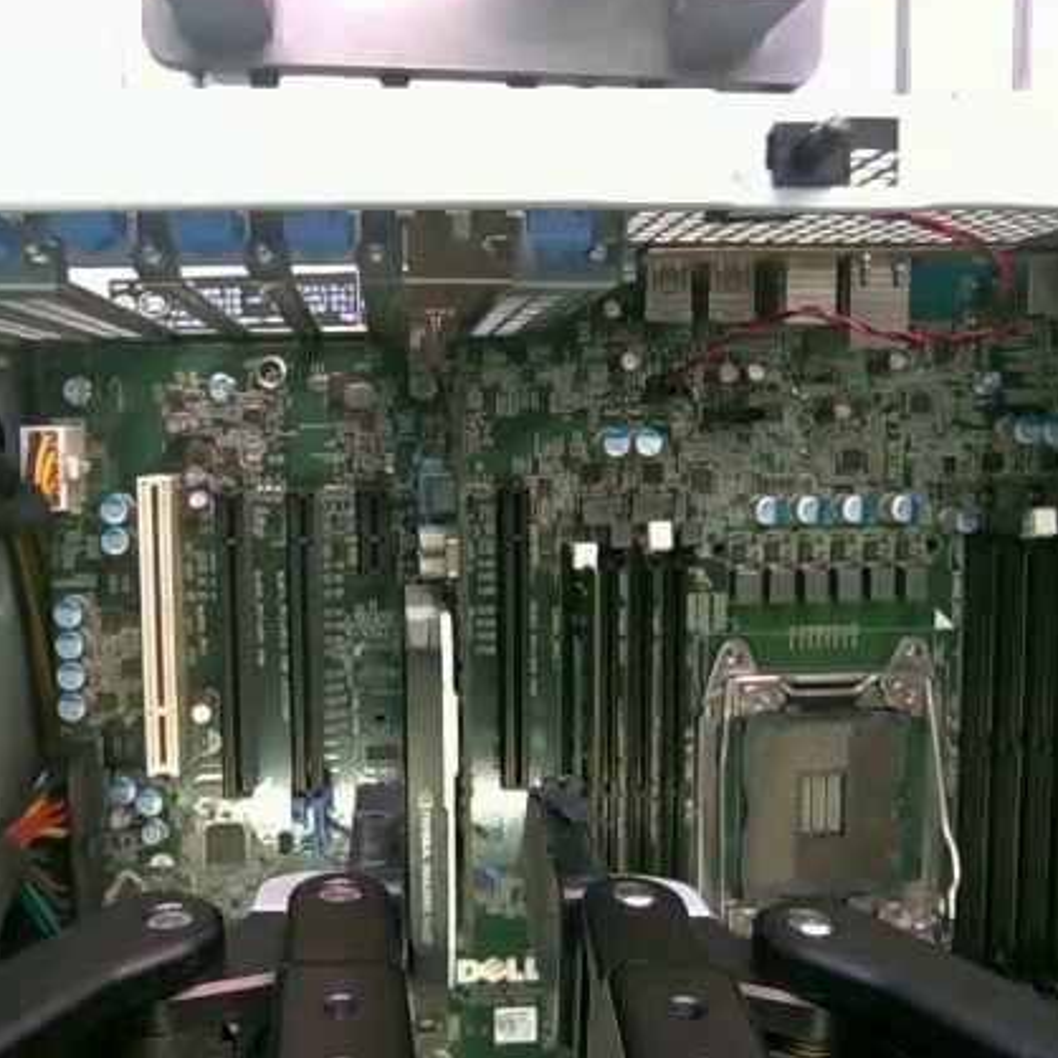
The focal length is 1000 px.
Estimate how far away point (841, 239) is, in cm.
25.1
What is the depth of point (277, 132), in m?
0.139
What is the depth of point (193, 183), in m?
0.139
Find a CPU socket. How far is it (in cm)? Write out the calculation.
Location: (826, 801)
Edges: (702, 785), (940, 785)
Size in pixels = 940 − 702 = 238 px
True size ≈ 7.5 cm
Depth = focal length × true size / size in pixels = 1000 × 7.5 / 238 = 31.5 cm
